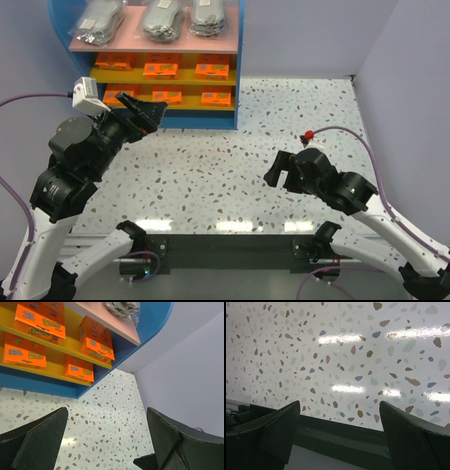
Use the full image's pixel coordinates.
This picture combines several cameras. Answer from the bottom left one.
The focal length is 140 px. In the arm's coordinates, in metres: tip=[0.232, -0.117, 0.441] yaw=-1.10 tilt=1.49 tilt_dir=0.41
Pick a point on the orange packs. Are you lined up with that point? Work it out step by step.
Orange packs: pixel (25, 355)
Spot straight below the gripper: (25, 459)
Offset right in the image ≈ -0.114 m
Offset up in the image ≈ 0.230 m
Image right, in the arm's axes = (cos(yaw), sin(yaw)) = (cos(-1.10), sin(-1.10)) = (0.454, -0.891)
Image up, in the arm's axes = (-sin(yaw), cos(yaw)) = (0.891, 0.454)
Move = offset right × image right + offset up × image up = -0.114 × (0.454, -0.891) + 0.230 × (0.891, 0.454) = (0.153, 0.206) m
Target = tip + move = (0.232, -0.117) + (0.153, 0.206) = (0.385, 0.089) m
Length of the move = √(0.153² + 0.206²) = 0.257 m
Lined up (within 0.02 m)? 0.257 ≥ 0.02, so no
